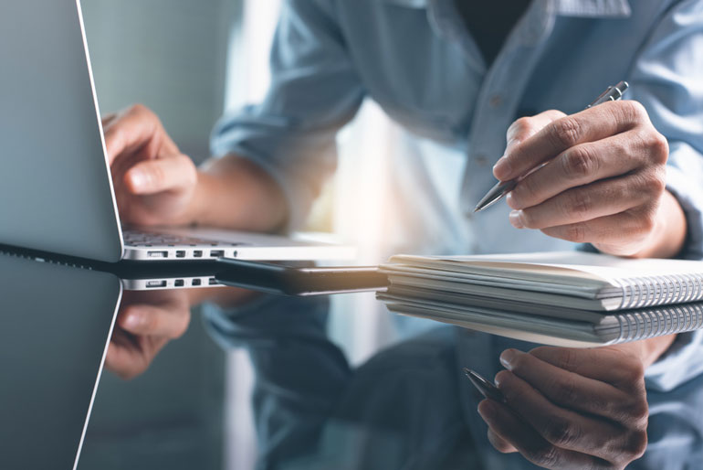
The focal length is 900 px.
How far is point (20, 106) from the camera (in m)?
0.552
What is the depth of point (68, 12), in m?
0.501
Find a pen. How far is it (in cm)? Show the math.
Position in the image: (512, 184)
Opposite edges: (474, 211), (625, 81)
Apparent size = √((625 - 474)² + (211 - 81)²) = 199 px
Actual size ≈ 12.0 cm
Depth = focal length × actual size / apparent size = 900 × 12.0 / 199 = 54.3 cm
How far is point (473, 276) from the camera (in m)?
0.513
